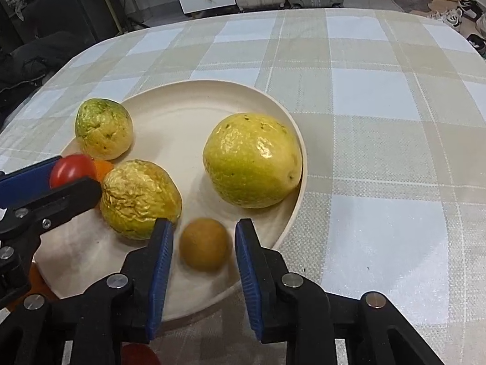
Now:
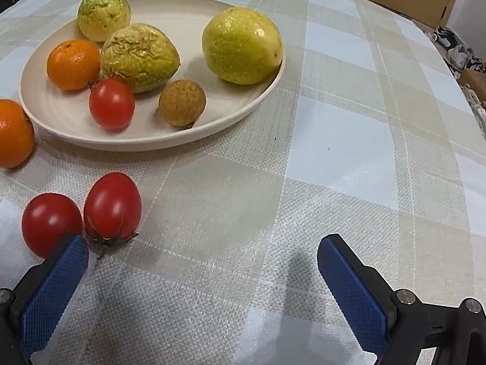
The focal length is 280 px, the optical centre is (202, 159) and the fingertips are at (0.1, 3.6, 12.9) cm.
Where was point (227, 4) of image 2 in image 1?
[233, 84]
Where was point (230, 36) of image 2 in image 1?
[230, 169]
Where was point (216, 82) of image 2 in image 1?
[234, 207]
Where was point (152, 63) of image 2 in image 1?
[139, 223]
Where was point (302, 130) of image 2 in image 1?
[338, 249]
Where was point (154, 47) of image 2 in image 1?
[140, 204]
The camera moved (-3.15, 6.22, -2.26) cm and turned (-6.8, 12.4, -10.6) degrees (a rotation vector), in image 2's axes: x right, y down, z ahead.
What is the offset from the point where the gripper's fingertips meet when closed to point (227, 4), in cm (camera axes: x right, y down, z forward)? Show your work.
Match in image 1: (233, 84)
Lens distortion: too large to triangulate
Estimated depth ≈ 23.9 cm
Right of the camera ≈ 2.3 cm
Down from the camera ≈ -14.9 cm
From the fingertips = (right, down, depth) - fingertips = (2.3, -14.9, 23.9) - (0.1, 3.6, 12.9) = (2.2, -18.5, 11.0) cm
Between the fingers? no
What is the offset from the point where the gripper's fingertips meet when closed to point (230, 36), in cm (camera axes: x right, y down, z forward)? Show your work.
Match in image 1: (230, 169)
Lens distortion: too large to triangulate
Estimated depth ≈ 16.2 cm
Right of the camera ≈ 1.7 cm
Down from the camera ≈ -7.7 cm
From the fingertips = (right, down, depth) - fingertips = (1.7, -7.7, 16.2) - (0.1, 3.6, 12.9) = (1.6, -11.3, 3.3) cm
Between the fingers? no
